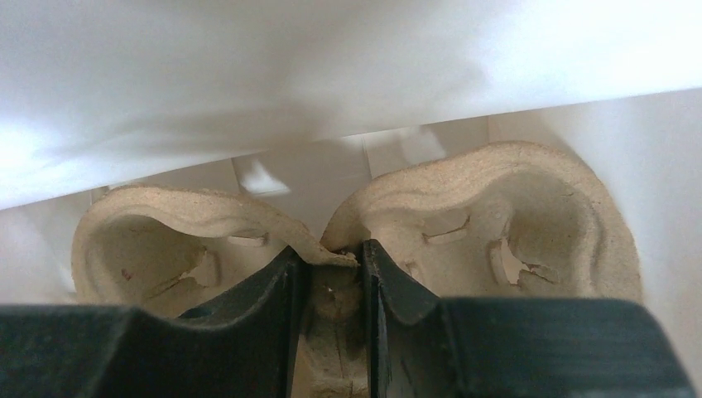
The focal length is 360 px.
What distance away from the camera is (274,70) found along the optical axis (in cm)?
15.8

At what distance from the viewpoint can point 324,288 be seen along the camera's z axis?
0.425 ft

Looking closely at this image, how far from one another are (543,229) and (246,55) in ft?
0.466

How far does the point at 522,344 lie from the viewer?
0.031 metres

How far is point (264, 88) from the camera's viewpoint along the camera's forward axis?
0.536 ft

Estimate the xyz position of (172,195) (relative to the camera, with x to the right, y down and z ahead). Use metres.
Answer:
(-0.062, -0.003, 0.123)

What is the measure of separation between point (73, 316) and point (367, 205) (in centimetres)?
10.6

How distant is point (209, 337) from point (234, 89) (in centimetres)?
14.1

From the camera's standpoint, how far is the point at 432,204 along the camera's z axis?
0.131 m

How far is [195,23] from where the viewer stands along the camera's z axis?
0.491 ft

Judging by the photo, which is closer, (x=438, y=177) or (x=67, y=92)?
(x=438, y=177)

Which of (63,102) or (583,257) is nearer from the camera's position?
(583,257)

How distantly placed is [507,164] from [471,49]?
0.057 m

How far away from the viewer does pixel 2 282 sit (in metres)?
0.193

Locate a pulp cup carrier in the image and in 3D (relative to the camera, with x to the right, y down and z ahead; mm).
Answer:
(513, 208), at (67, 2, 147)

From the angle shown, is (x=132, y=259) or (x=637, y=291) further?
(x=132, y=259)

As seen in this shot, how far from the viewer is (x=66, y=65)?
152mm

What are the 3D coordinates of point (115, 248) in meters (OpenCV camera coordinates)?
(-0.094, 0.018, 0.141)
